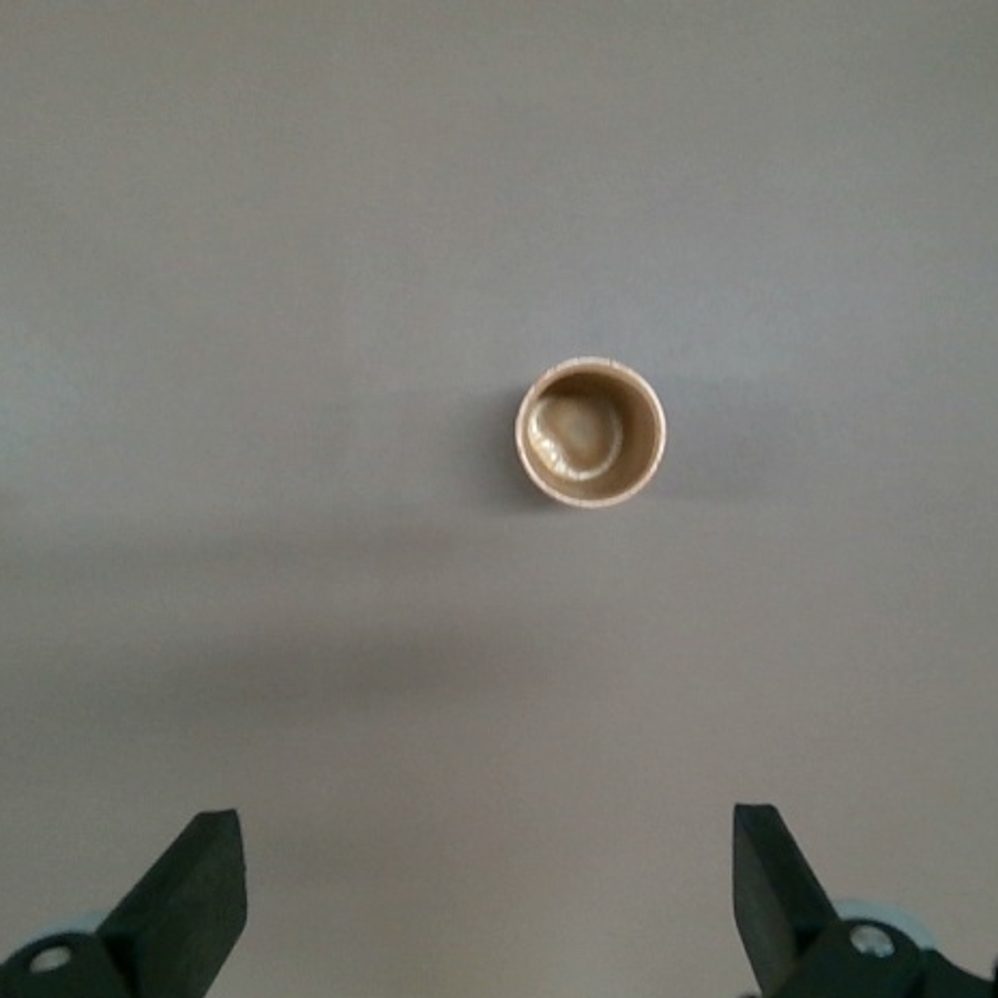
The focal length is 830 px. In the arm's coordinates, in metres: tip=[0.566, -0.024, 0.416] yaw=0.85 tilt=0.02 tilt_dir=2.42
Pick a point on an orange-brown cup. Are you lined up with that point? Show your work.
Orange-brown cup: at (589, 423)
Going straight down, the gripper lands at: (523, 546)
Offset right in the picture ≈ 0.045 m
Offset up in the picture ≈ 0.085 m
Picture right, in the arm's axes = (cos(yaw), sin(yaw)) = (cos(0.85), sin(0.85)) = (0.660, 0.751)
Picture up, in the arm's axes = (-sin(yaw), cos(yaw)) = (-0.751, 0.660)
Move = offset right × picture right + offset up × picture up = 0.045 × (0.660, 0.751) + 0.085 × (-0.751, 0.660) = (-0.034, 0.090) m
New position = tip + move = (0.566, -0.024) + (-0.034, 0.090) = (0.532, 0.066) m
Length of the move = √((-0.034)² + 0.090²) = 0.096 m
Lined up (within 0.02 m)? 0.096 ≥ 0.02, so no
